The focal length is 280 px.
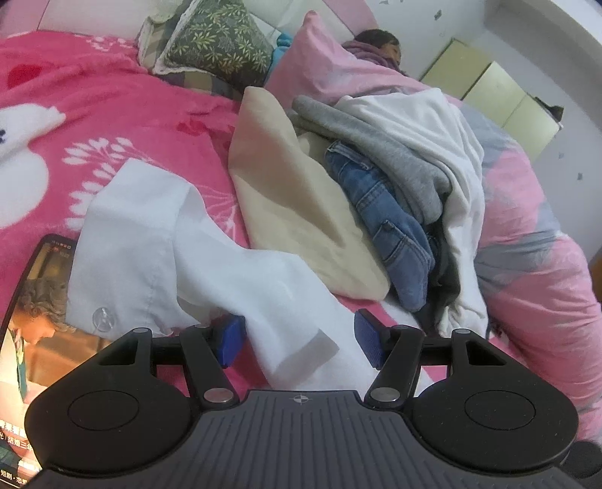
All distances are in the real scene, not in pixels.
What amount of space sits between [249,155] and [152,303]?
0.740ft

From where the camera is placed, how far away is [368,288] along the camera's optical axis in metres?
0.279

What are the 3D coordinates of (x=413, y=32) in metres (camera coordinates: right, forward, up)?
(0.638, 1.172, 1.230)

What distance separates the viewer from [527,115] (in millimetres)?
1309

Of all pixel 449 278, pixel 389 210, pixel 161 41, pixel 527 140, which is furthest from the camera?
pixel 527 140

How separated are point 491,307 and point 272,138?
1.859 ft

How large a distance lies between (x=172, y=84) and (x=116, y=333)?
0.447 meters

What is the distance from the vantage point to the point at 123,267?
0.102 meters

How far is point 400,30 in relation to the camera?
1098mm

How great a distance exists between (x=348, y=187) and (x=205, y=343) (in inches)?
9.76

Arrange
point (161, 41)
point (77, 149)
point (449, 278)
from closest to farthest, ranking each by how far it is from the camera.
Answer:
point (77, 149), point (449, 278), point (161, 41)

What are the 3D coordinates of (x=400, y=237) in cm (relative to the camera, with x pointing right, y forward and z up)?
(10.3, 28.4, 1.1)

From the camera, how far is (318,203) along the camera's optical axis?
0.866ft

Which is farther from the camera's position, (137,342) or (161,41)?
(161,41)

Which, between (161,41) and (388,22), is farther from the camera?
(388,22)

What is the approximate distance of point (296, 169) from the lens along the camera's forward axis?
269 mm

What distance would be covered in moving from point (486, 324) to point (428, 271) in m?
0.236

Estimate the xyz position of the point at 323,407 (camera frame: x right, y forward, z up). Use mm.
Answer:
(5, 58, -37)

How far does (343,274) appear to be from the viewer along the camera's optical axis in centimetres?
26.0

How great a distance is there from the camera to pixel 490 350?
0.236 feet

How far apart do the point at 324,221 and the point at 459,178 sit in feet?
0.593

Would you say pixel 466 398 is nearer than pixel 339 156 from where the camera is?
Yes

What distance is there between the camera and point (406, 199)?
0.962 ft
